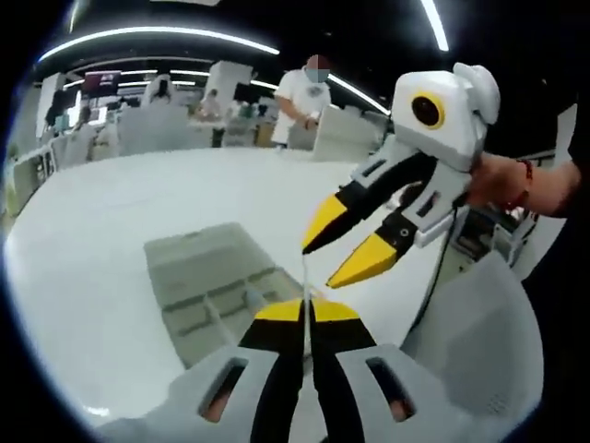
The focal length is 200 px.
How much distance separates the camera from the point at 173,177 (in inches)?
21.52

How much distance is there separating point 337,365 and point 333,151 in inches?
52.07

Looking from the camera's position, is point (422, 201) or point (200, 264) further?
point (200, 264)

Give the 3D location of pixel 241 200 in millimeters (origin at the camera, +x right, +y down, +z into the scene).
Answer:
(-160, -38, 498)

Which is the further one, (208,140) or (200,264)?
(208,140)

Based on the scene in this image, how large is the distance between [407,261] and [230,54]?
16.820ft

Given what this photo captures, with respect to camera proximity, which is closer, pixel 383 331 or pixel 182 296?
pixel 182 296

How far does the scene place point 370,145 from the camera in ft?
5.202

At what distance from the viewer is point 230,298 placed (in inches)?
8.18

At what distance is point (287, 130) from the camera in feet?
4.777

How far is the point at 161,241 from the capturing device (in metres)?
0.229

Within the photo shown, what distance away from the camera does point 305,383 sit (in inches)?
5.94

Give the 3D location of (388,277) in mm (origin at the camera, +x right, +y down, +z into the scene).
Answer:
(166, 120, 342)

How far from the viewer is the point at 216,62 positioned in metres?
3.215

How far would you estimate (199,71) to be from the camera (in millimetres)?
3196

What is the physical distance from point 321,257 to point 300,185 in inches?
15.54

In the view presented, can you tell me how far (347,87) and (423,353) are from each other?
16.966 ft
